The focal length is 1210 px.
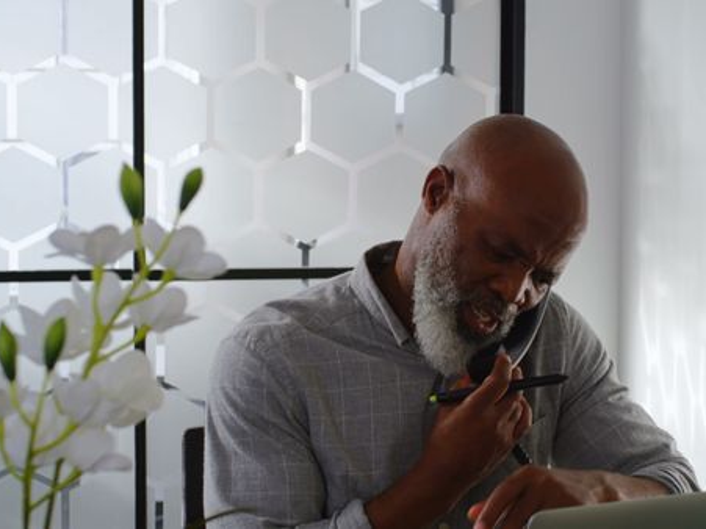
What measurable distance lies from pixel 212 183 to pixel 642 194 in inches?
39.5

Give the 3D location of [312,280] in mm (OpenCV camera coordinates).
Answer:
(-94, 38, 2818)

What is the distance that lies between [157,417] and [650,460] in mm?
1319

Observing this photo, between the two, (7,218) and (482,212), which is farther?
(7,218)

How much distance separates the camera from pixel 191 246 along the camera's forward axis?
709mm

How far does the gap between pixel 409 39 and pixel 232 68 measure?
0.44 m

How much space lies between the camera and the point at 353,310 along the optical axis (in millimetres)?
1760

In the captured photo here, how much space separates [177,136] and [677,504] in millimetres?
1800

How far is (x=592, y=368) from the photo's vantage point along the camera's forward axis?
1.83 metres

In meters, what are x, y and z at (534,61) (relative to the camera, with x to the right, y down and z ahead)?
(0.44, -0.49, 2.91)

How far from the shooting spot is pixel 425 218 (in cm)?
173

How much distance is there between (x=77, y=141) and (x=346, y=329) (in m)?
1.12

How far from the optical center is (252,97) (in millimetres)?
2749

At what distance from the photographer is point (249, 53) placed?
9.01 feet

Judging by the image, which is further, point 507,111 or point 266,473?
point 507,111

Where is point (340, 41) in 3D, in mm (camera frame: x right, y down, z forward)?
(-29, -521, 2824)

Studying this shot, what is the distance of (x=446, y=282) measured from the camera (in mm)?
1663

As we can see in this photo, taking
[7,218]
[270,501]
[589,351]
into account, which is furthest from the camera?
[7,218]

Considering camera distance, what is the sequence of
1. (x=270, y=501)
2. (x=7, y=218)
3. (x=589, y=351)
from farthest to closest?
(x=7, y=218)
(x=589, y=351)
(x=270, y=501)

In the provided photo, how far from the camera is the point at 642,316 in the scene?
2.85 meters

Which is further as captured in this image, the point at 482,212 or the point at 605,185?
the point at 605,185

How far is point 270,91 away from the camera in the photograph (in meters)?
2.76

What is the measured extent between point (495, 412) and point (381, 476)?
0.77 feet
